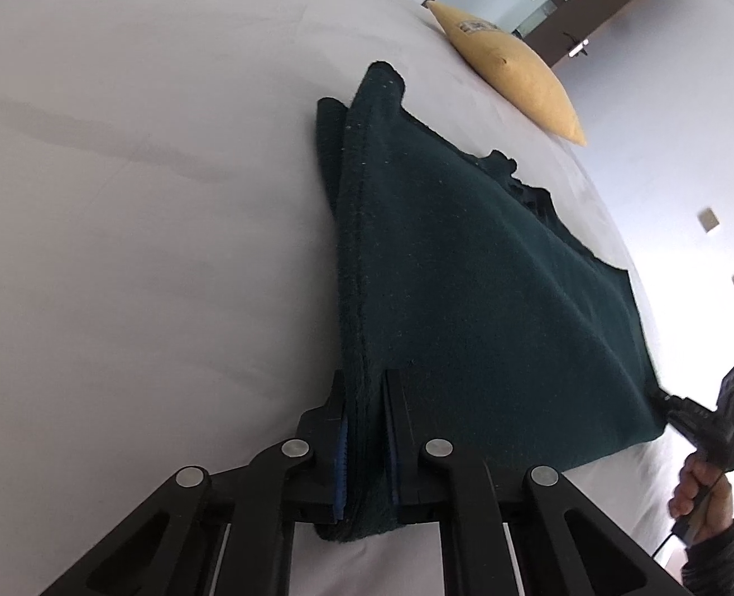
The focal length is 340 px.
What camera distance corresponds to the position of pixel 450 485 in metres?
0.065

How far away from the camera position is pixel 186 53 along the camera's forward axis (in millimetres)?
148

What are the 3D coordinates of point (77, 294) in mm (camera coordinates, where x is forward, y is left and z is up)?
(79, 88, 1)

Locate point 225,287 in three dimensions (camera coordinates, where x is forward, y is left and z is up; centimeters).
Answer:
(11.1, 4.8, 0.4)

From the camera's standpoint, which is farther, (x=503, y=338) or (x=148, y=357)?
(x=503, y=338)

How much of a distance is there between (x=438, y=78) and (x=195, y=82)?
0.349 m

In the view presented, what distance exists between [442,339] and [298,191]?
0.091 metres

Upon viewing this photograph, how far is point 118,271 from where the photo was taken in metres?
0.090

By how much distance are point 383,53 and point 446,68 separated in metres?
0.194

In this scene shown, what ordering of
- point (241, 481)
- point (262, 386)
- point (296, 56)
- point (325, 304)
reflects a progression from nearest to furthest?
point (241, 481) → point (262, 386) → point (325, 304) → point (296, 56)

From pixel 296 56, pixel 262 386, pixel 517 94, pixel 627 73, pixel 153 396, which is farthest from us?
pixel 627 73

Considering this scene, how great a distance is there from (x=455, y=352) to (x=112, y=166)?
0.157 m

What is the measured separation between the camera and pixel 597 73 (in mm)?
1530

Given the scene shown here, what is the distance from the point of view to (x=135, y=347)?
0.085 meters

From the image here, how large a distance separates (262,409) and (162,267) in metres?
0.056

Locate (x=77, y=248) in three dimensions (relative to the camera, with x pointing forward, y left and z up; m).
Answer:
(0.083, 0.094, 0.016)

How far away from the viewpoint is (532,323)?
16.7cm

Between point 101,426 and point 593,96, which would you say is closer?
point 101,426

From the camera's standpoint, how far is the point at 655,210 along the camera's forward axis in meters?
1.263

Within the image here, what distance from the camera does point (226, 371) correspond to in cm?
9.9

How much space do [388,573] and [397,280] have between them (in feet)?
0.373

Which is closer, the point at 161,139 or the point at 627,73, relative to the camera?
the point at 161,139

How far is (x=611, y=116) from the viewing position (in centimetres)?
147.6
